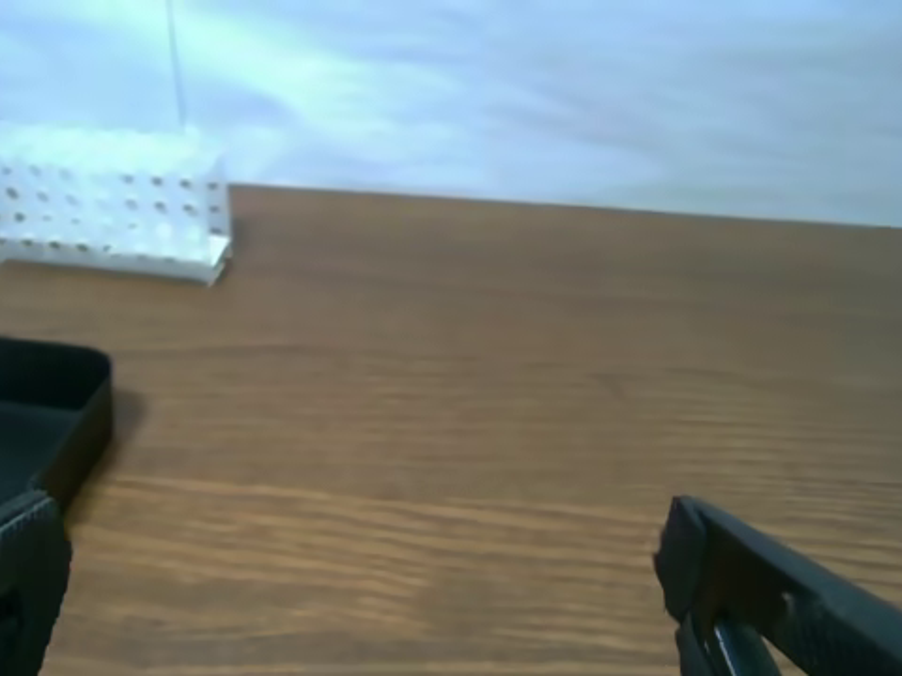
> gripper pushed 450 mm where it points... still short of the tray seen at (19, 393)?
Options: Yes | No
No
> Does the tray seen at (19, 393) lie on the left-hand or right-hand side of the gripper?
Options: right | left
left
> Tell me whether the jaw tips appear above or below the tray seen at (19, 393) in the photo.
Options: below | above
below
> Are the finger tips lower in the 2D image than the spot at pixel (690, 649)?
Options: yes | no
no
